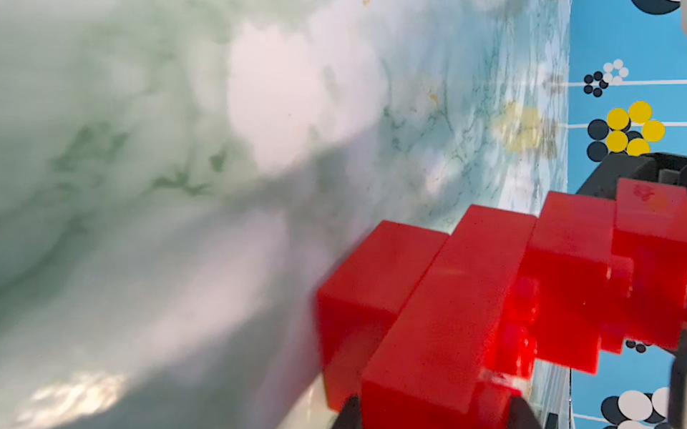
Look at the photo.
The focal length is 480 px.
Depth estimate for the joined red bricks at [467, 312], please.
Roughly 9.8 cm from the viewpoint.

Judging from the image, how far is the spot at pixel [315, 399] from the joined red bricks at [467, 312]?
Approximately 4.2 cm.

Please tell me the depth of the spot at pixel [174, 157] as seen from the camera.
Depth: 7.6 cm.

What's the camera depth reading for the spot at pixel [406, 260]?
It's about 11.8 cm away.

